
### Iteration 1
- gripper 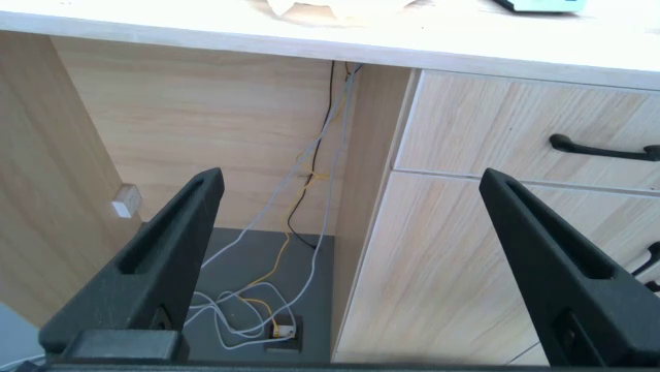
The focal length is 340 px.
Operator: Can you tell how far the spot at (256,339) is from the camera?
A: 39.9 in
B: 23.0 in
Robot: A: 39.9 in
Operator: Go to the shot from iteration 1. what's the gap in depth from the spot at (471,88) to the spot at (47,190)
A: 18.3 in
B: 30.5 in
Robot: A: 18.3 in

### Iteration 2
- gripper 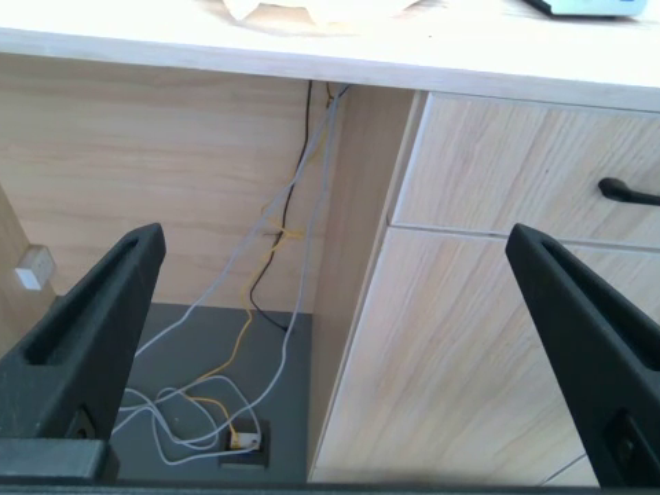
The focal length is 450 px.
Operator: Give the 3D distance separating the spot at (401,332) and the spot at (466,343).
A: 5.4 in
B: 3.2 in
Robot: B: 3.2 in
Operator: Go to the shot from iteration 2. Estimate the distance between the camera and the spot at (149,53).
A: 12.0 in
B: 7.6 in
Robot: A: 12.0 in
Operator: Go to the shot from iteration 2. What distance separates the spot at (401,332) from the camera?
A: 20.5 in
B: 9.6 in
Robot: A: 20.5 in
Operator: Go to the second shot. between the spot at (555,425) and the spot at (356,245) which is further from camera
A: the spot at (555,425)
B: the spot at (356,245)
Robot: A: the spot at (555,425)
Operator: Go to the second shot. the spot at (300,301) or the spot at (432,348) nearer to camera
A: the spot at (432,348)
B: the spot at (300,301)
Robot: A: the spot at (432,348)
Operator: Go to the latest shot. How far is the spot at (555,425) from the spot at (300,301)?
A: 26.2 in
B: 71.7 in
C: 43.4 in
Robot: A: 26.2 in
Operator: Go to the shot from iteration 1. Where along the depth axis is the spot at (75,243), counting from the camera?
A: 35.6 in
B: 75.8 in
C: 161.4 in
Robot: A: 35.6 in
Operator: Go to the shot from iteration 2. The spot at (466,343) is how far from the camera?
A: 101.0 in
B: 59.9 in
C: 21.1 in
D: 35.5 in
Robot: C: 21.1 in
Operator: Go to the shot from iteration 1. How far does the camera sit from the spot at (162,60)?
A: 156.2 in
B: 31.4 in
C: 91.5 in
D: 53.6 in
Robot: B: 31.4 in
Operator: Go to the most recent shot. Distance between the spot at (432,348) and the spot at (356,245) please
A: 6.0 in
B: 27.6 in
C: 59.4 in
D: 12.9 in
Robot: A: 6.0 in
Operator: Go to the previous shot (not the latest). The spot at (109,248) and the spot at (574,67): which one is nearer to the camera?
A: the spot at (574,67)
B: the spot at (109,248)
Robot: A: the spot at (574,67)
